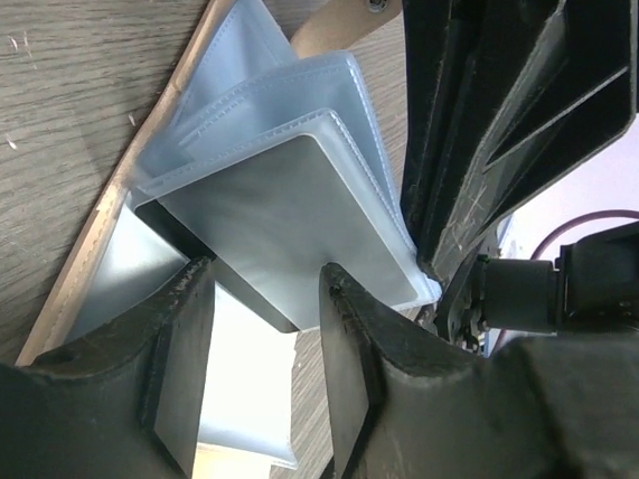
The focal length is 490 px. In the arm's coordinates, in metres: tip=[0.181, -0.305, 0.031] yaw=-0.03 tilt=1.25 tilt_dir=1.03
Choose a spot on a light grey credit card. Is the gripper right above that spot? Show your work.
Light grey credit card: at (279, 223)
Spot straight below the gripper: (263, 271)
Offset right in the image ~ -0.008 m (measured parallel to the ground, though from here the point appears right of the landing spot)
Offset up in the image ~ 0.014 m
Image right, in the arm's axes = (cos(yaw), sin(yaw)) = (cos(-0.03), sin(-0.03)) = (1.000, -0.030)
Image up, in the arm's axes = (-sin(yaw), cos(yaw)) = (0.030, 1.000)
Move = offset right * image right + offset up * image up = -0.008 * (1.000, -0.030) + 0.014 * (0.030, 1.000) = (-0.008, 0.014) m
Target = tip + move = (0.181, -0.305) + (-0.008, 0.014) = (0.173, -0.291) m
Length of the move = sqrt((-0.008)**2 + 0.014**2) = 0.016 m
Lined up (within 0.02 m)? 0.016 < 0.02, so yes
